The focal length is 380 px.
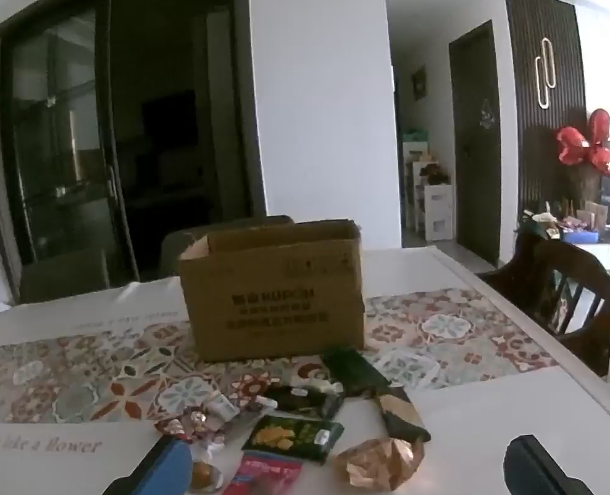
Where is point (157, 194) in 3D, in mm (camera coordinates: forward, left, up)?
(1823, 742, 291)

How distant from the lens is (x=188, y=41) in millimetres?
1669

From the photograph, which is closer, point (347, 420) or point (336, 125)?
point (347, 420)

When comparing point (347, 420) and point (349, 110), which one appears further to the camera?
point (349, 110)

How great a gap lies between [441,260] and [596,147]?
2392 mm

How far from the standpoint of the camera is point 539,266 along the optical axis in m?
0.737

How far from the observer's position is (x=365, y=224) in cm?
171.9

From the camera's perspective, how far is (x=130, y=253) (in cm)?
181.8

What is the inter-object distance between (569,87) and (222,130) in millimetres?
2463

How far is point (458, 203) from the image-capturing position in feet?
11.747

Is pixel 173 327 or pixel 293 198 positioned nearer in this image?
pixel 173 327

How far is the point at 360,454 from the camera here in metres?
0.264

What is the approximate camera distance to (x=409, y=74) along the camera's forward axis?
14.671 feet

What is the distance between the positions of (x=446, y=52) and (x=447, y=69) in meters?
0.190

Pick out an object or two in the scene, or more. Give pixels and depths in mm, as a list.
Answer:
- cardboard box (275, 294): 465 mm
- red packet (257, 484): 261 mm
- snacks (292, 421): 346 mm
- crumpled brown wrapper (380, 463): 255 mm
- patterned runner (95, 368): 522 mm

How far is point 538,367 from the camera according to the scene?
385 millimetres

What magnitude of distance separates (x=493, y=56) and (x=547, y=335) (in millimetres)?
2896

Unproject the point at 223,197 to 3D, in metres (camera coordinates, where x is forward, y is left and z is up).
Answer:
(1.861, 0.403, 0.256)
